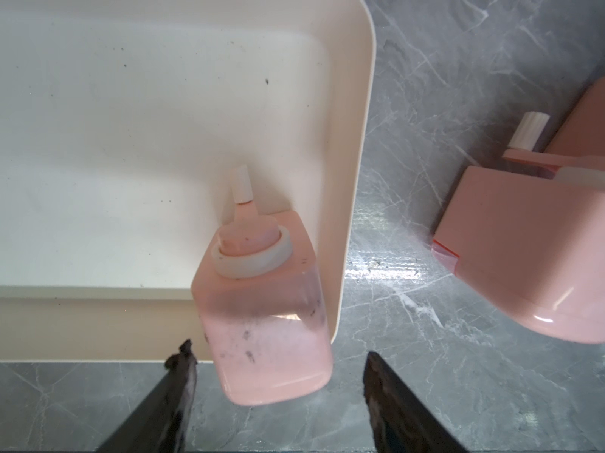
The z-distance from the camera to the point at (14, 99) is 5.1 in.
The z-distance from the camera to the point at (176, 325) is 6.7 in.
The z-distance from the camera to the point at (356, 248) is 7.4 in.
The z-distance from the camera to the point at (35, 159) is 5.5 in.
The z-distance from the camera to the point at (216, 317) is 4.0 in.
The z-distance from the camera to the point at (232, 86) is 5.5 in.
